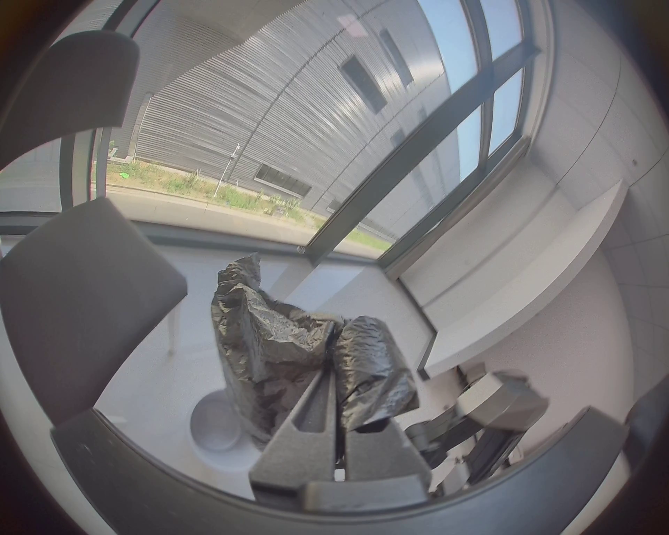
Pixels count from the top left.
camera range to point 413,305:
2604 millimeters
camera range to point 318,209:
1206 millimeters
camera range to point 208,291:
727 millimeters
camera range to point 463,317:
2203 millimeters
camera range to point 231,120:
518 millimeters
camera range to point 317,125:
717 millimeters
